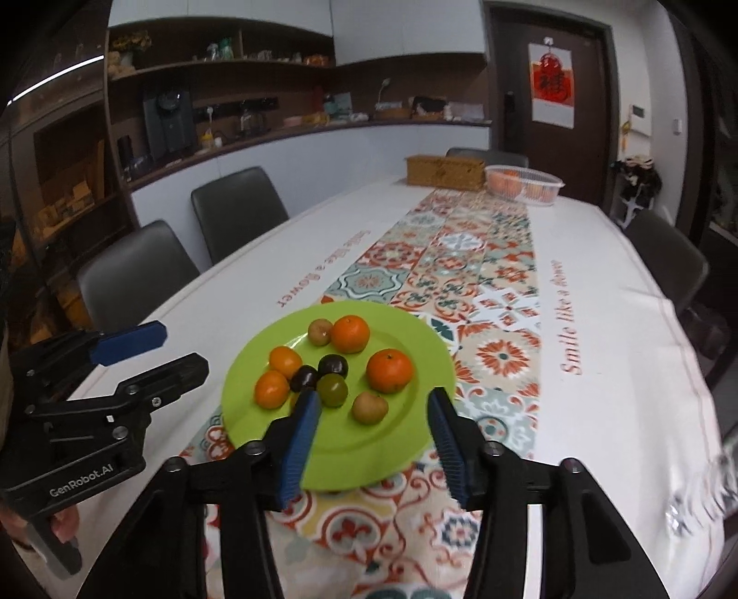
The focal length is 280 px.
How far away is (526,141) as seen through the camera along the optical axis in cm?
160.3

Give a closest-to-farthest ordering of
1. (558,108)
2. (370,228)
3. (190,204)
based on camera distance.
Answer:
(370,228) < (190,204) < (558,108)

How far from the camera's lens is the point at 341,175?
5.306 feet

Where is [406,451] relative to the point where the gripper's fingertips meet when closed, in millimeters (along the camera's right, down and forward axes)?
(22, 61, 60)

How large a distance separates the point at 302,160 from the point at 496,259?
125.7 cm

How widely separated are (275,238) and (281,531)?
1.890 feet

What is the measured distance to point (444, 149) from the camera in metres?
1.552

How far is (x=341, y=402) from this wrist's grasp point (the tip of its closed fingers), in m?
0.115

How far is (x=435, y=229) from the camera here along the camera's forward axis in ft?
1.820

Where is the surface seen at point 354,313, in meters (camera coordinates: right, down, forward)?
(-0.021, -0.004, 0.325)

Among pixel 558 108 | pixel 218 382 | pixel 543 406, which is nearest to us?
pixel 543 406

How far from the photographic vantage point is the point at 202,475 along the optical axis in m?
0.065

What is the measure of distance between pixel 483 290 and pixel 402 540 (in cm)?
32.0

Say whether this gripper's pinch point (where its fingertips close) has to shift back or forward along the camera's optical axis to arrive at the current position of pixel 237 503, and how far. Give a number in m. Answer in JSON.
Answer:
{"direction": "back", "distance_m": 0.077}

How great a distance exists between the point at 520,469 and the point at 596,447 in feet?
0.669

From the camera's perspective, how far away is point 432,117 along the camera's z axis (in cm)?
153.1

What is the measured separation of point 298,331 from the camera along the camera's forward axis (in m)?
0.312

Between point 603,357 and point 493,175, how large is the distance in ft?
2.285

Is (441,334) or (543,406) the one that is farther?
(441,334)

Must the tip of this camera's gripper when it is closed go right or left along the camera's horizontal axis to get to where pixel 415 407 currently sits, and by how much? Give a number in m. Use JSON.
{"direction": "right", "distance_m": 0.034}

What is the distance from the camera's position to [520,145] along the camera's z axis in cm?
164.8

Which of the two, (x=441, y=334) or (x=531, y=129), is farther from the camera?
(x=531, y=129)

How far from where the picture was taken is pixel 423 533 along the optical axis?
15.3cm

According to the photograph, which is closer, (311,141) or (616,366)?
(616,366)

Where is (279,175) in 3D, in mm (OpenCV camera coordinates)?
(-448, -676, 1186)

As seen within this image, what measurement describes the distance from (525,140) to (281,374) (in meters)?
2.285

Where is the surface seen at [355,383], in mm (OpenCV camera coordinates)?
(-17, 62, 262)
